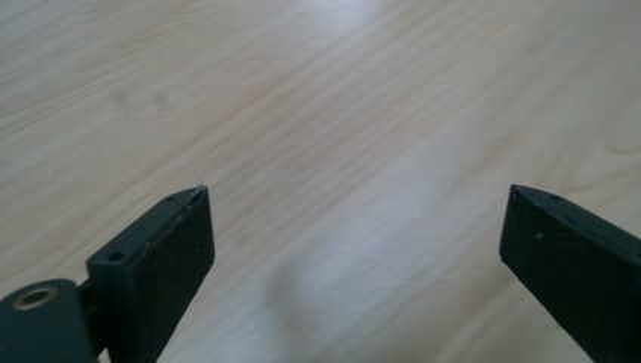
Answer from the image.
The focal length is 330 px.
What's the range from the camera to the point at (476, 80)?

6 inches

Please tell me the depth of the point at (588, 23) as seen from the camera.

7 inches

Is the distance from the camera to the point at (86, 50) greater than the distance to the point at (531, 43)? Return a boolean.

true

For this image, determine the depth of the point at (310, 197).

6 inches

What's the distance between the point at (292, 142) and the point at (588, 23)?

6 inches

Give the depth of the point at (292, 142) relative to the camera.

6 inches

